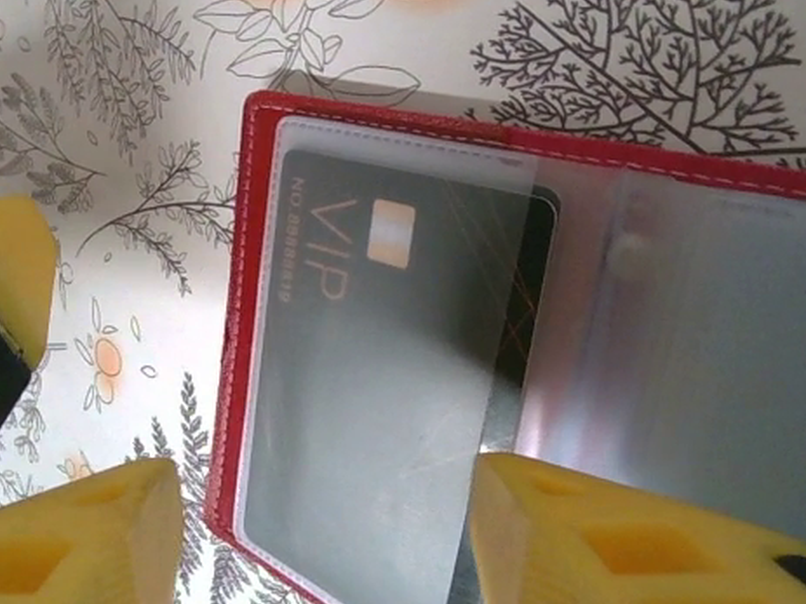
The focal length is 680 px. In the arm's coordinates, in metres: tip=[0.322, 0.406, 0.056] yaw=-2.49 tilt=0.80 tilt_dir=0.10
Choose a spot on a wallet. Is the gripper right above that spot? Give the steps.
Wallet: pixel (458, 288)
Going straight down, the gripper lands at: (457, 418)
Gap right in the image ≈ 0.000 m
Gap up in the image ≈ 0.024 m
Image right, in the arm's axes = (cos(yaw), sin(yaw)) = (cos(-2.49), sin(-2.49)) = (-0.795, -0.606)
Image up, in the arm's axes = (-sin(yaw), cos(yaw)) = (0.606, -0.795)
Move = gap right × image right + gap up × image up = 0.000 × (-0.795, -0.606) + 0.024 × (0.606, -0.795) = (0.015, -0.019) m
New position = tip + move = (0.322, 0.406) + (0.015, -0.019) = (0.337, 0.387) m
Length of the move = √(0.015² + (-0.019)²) = 0.024 m
Lined up (within 0.02 m)? 0.024 ≥ 0.02, so no
